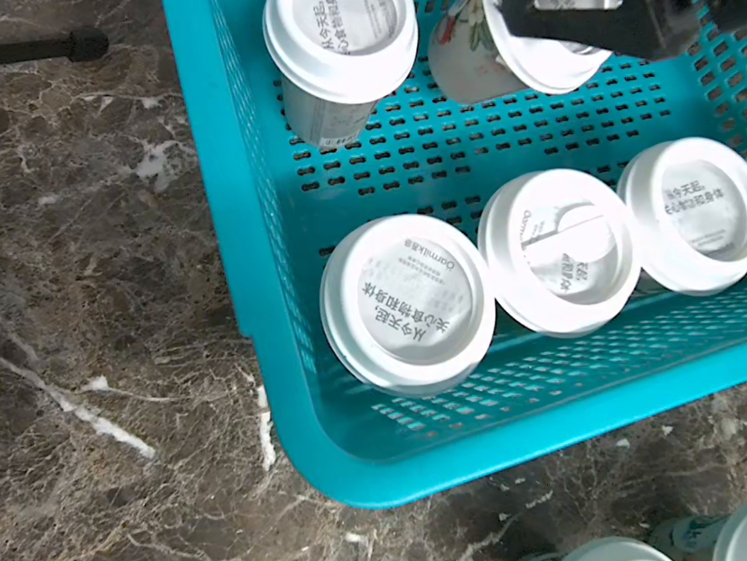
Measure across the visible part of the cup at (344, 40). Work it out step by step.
Actual size ≈ 6.5 cm
Edge pixels: (274, 60), (416, 21)
Apparent size = √((416 − 274)² + (60 − 21)²) = 147 px
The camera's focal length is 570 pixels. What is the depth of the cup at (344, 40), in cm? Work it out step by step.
Distance = focal length × actual size / apparent size = 570 × 6.5 / 147 = 25.2 cm
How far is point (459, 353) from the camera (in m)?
0.220
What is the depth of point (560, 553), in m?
0.289
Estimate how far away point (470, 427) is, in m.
0.195
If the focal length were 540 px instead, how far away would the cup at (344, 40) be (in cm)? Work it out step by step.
Distance = focal length × actual size / apparent size = 540 × 6.5 / 147 = 23.9 cm
